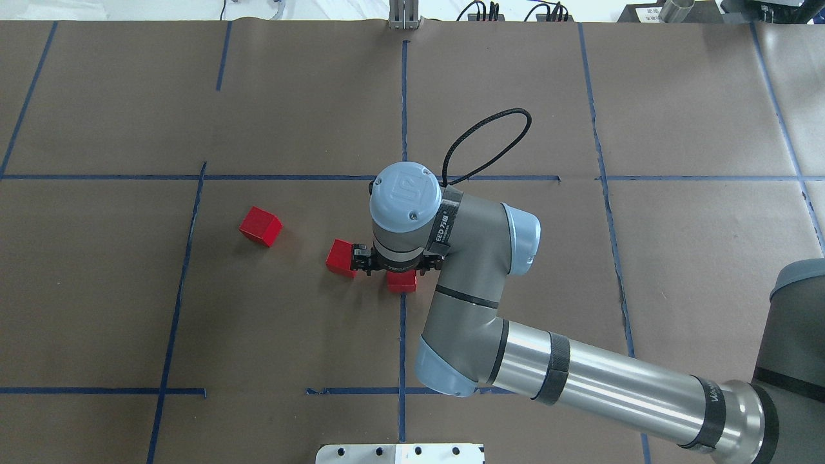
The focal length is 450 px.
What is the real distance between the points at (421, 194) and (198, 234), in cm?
55.9
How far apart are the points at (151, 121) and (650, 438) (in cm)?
110.7
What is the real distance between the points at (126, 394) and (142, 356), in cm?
6.4
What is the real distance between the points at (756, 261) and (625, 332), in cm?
29.7
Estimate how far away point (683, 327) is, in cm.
79.7
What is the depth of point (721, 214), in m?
0.872
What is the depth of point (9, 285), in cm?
81.3
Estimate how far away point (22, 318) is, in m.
0.792
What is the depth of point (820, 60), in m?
1.019
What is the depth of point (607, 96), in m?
0.973
